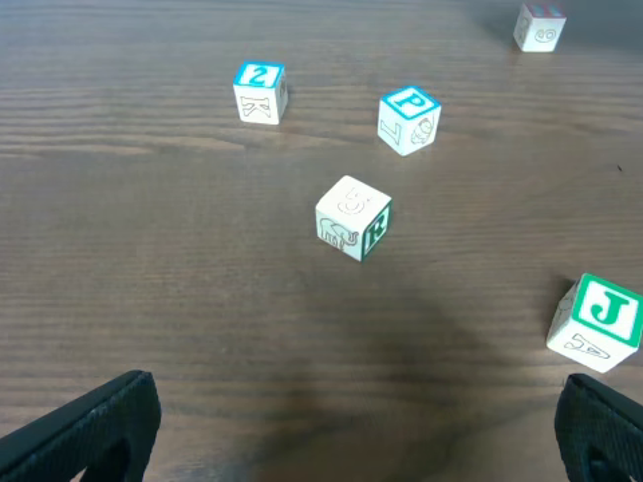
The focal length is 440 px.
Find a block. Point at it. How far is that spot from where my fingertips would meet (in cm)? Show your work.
Where the fingertips would meet: at (349, 395), depth ≈ 9.5 cm
Block: at (599, 319), depth ≈ 19.3 cm
Forward = object depth - fingertip depth = 19.3 - 9.5 = 9.8 cm
Right of the fingertips ≈ 11.1 cm
Down from the fingertips ≈ 0.1 cm
Total distance = sqrt(forward^2 + right^2 + down^2) = sqrt(9.8^2 + 11.1^2 + 0.1^2) = 14.8 cm
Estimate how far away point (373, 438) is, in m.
0.190
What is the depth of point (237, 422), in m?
0.192
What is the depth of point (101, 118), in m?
0.313
